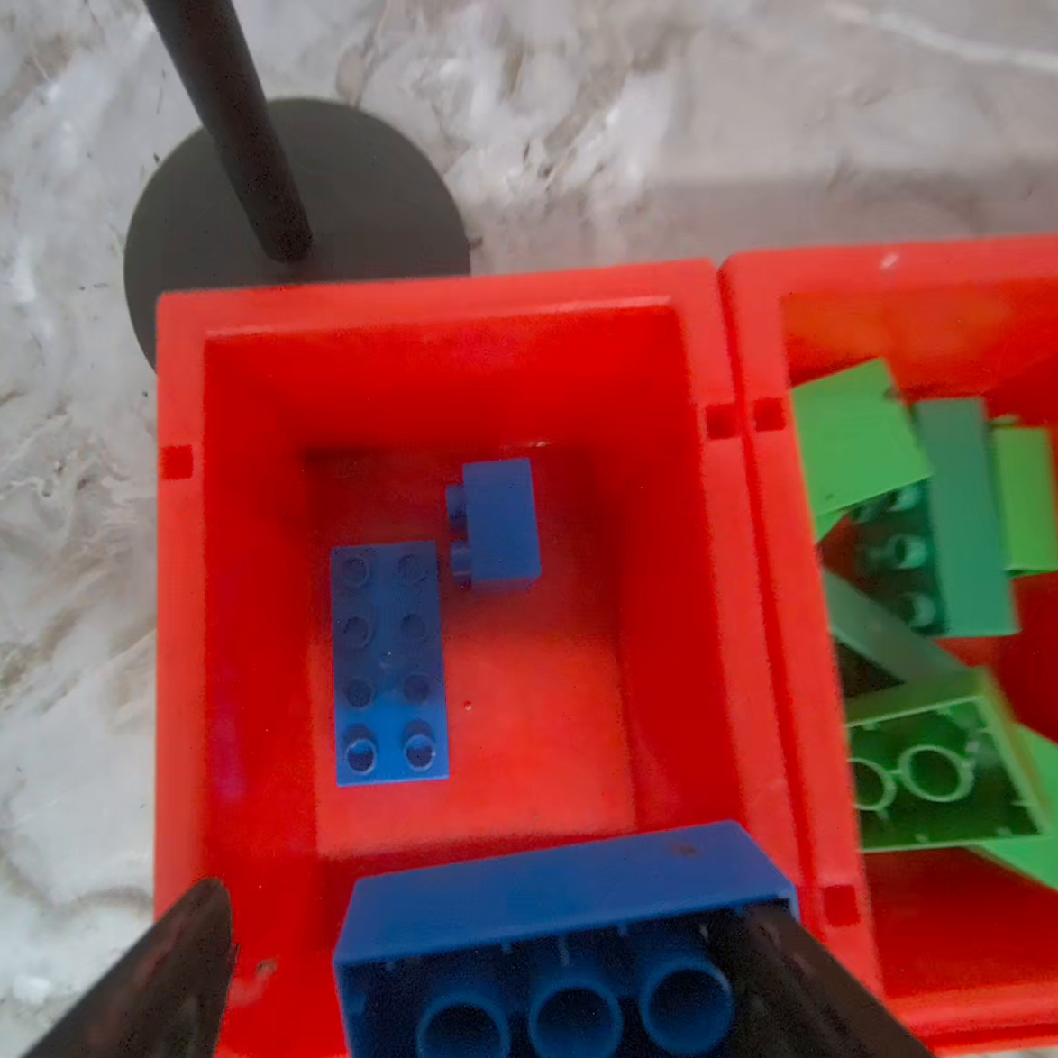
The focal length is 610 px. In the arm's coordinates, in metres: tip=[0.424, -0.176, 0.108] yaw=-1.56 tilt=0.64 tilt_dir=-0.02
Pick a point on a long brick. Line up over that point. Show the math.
Long brick: at (557, 889)
Going straight down, the gripper lands at: (454, 803)
Gap right in the picture ≈ 0.013 m
Gap up in the picture ≈ 0.007 m (as if seen from straight overhead; perspective puts the point's pixel below the landing spot)
Picture right, in the arm's axes = (cos(yaw), sin(yaw)) = (cos(-1.56), sin(-1.56)) = (0.011, -1.000)
Picture up, in the arm's axes = (-sin(yaw), cos(yaw)) = (1.000, 0.011)
Move = gap right × picture right + gap up × picture up = 0.013 × (0.011, -1.000) + 0.007 × (1.000, 0.011) = (0.007, -0.013) m
Goal = tip + move = (0.424, -0.176) + (0.007, -0.013) = (0.431, -0.189) m
Length of the move = √(0.007² + (-0.013)²) = 0.015 m
Lined up before the move (within 0.02 m)? 0.015 < 0.02, so yes
